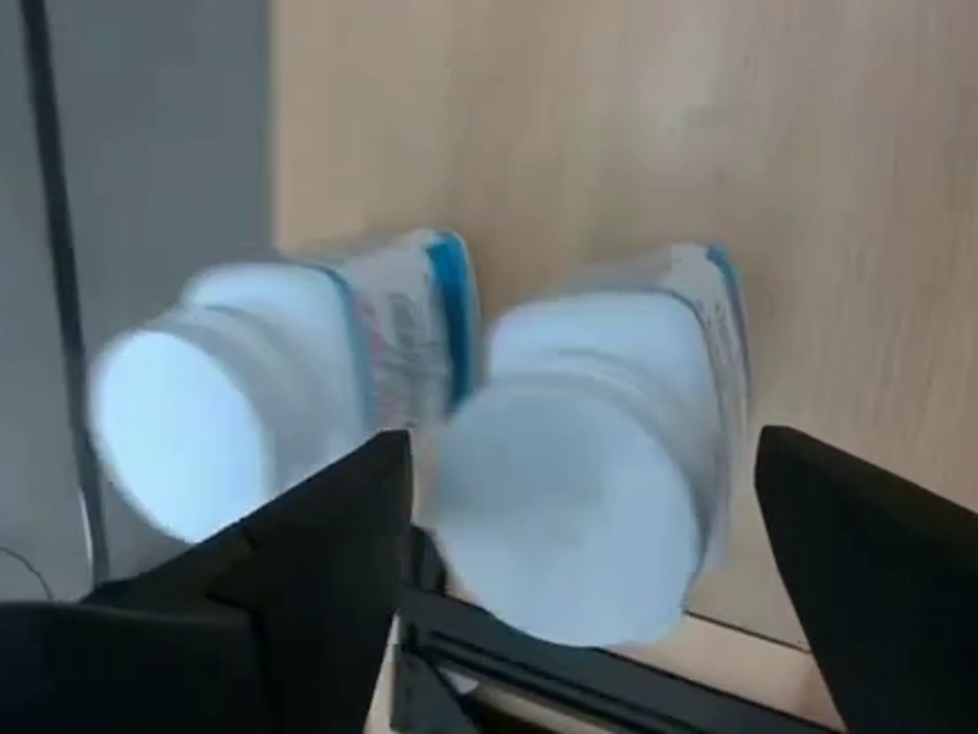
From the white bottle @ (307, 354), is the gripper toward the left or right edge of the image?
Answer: Right.
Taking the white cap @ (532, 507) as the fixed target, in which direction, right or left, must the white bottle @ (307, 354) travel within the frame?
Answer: Right.
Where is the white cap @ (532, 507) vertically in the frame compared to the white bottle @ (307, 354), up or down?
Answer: Down.
